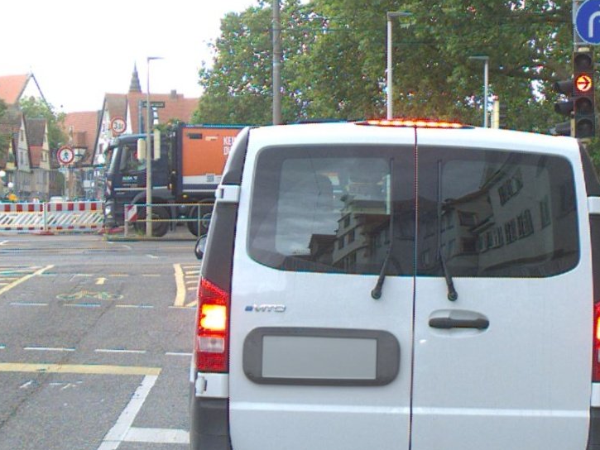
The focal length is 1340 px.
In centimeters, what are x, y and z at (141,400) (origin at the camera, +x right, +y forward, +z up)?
(-123, 1038, -130)

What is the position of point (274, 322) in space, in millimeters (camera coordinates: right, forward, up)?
(-103, 5434, -378)

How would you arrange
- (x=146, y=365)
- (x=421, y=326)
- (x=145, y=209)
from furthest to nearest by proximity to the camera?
(x=145, y=209) → (x=146, y=365) → (x=421, y=326)

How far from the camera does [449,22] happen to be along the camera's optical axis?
1670 inches

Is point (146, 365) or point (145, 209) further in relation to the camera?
point (145, 209)

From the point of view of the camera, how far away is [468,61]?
138ft

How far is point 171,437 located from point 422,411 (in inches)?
150

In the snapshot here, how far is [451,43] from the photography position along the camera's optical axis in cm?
4137

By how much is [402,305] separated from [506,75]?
44.2 metres

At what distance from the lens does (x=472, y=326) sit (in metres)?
5.37

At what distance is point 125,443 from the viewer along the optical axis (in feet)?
28.2

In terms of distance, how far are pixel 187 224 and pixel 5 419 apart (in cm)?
3255

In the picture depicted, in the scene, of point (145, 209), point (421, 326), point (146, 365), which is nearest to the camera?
point (421, 326)

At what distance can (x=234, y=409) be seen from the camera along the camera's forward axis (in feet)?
17.6

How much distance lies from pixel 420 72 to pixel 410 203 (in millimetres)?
44758

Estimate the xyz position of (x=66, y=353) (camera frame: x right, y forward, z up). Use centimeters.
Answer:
(-225, 1298, -119)

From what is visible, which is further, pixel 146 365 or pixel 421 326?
pixel 146 365

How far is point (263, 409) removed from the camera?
5444mm

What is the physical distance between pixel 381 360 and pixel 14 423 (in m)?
4.49

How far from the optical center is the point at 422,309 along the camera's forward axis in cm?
543

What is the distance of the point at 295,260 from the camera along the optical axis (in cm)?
541

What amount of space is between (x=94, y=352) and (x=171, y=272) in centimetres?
1182
